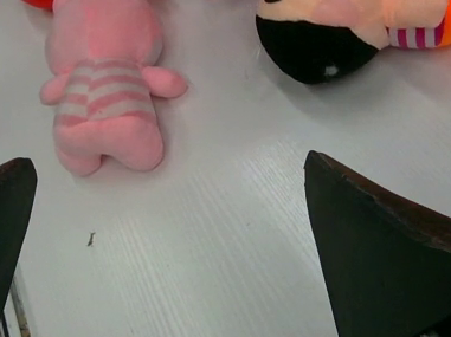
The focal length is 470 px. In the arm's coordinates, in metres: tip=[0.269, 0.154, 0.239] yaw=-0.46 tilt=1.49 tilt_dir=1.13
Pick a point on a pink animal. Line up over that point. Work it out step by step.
Pink animal: at (104, 39)
Going straight down, the gripper lands at: (282, 307)
Gap right in the picture ≈ -0.116 m
Gap up in the picture ≈ 0.217 m
Picture right, in the arm's axes = (cos(yaw), sin(yaw)) = (cos(-0.46), sin(-0.46)) = (0.896, -0.444)
Picture up, in the arm's axes = (-sin(yaw), cos(yaw)) = (0.444, 0.896)
Move = gap right × picture right + gap up × picture up = -0.116 × (0.896, -0.444) + 0.217 × (0.444, 0.896) = (-0.008, 0.246) m
Target = tip + move = (0.269, 0.154) + (-0.008, 0.246) = (0.261, 0.400) m
Length of the move = √((-0.008)² + 0.246²) = 0.246 m
Lined up before the move (within 0.02 m)? 0.246 ≥ 0.02, so no
